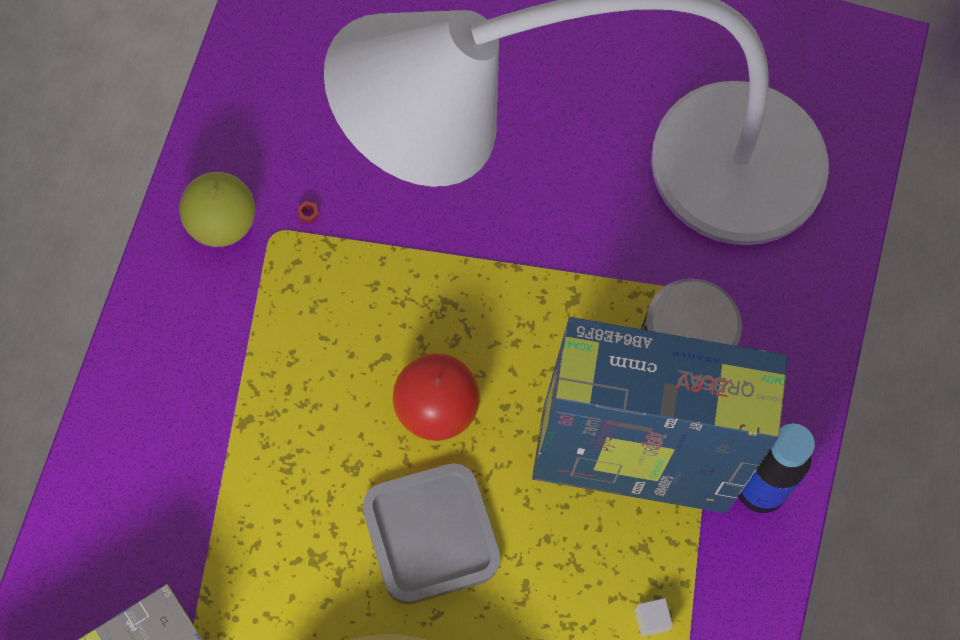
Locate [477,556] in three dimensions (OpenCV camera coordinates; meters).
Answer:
(-0.002, 0.186, 1.472)

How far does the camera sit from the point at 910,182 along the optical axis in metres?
2.484

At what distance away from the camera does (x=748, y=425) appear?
51.55 inches

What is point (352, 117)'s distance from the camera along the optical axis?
1.315 metres

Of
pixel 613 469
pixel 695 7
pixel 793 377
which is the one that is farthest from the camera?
pixel 793 377

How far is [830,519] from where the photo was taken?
7.589 feet

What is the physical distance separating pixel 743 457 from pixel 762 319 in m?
0.230

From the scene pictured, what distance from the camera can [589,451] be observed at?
1.407 metres

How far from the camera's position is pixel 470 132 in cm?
132.8

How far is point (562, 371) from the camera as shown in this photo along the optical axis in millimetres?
1316

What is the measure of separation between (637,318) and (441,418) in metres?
0.204

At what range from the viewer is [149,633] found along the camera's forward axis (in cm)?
135.4

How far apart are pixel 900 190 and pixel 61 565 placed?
4.588 feet

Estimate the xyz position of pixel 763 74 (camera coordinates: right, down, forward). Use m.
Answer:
(0.217, -0.188, 1.436)

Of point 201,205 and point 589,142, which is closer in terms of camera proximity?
point 201,205

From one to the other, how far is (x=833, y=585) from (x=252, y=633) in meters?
1.039

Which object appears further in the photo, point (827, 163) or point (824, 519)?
point (827, 163)
